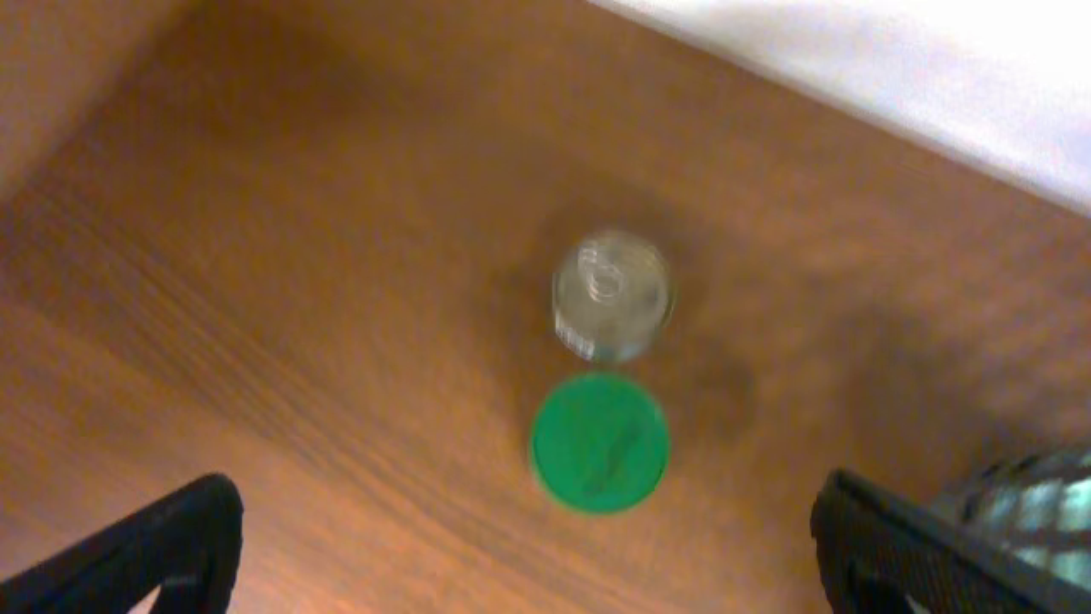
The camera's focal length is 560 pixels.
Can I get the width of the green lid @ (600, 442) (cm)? roughly 6.6 cm
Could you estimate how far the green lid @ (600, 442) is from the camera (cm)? roughly 26.6 cm
